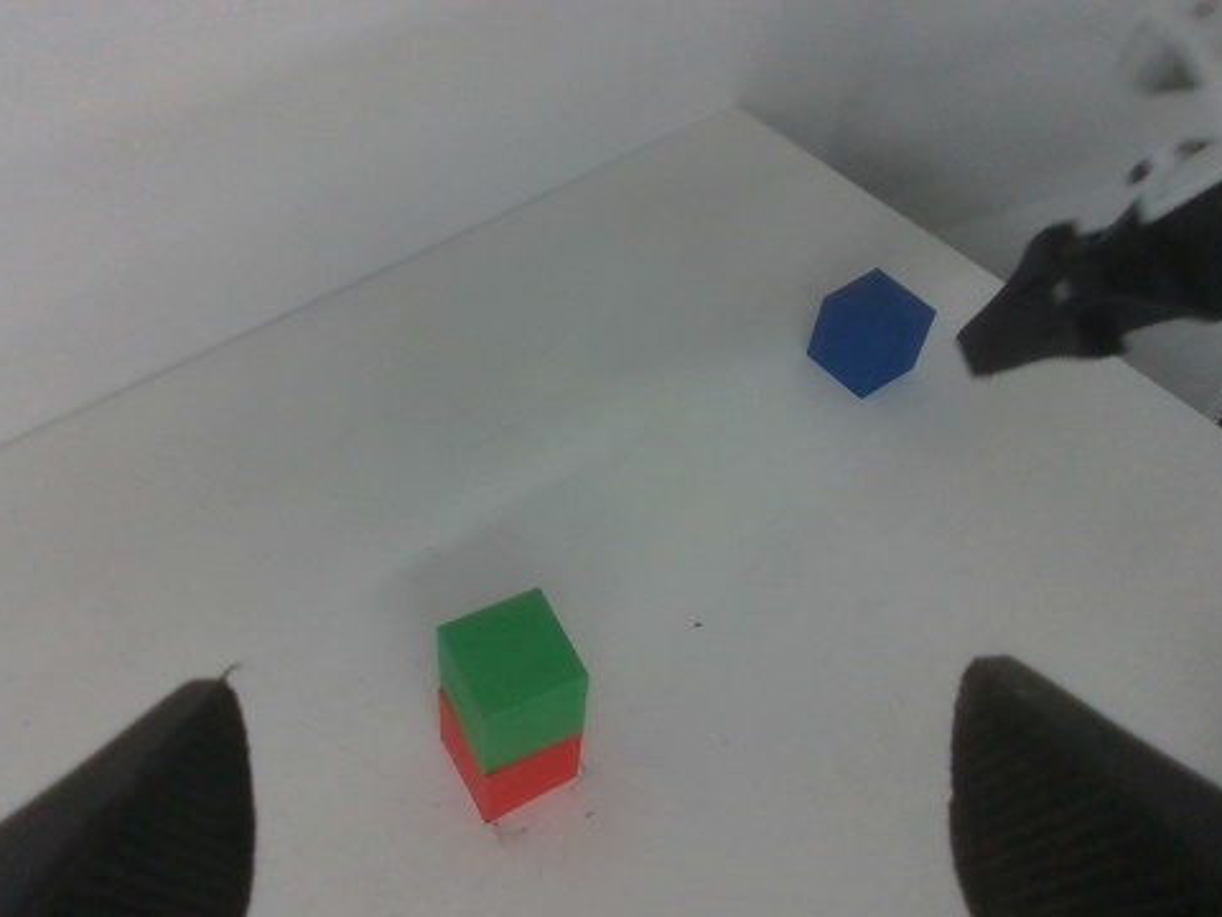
If I drag the green cube at (507, 661) straight away from the blue cube at (871, 329), which way does it move in the image, right or left? Format: JSON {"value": "left"}
Of the green cube at (507, 661) or the blue cube at (871, 329), which one would someone be wrong to call the one on the right in this photo? Format: JSON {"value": "the green cube"}
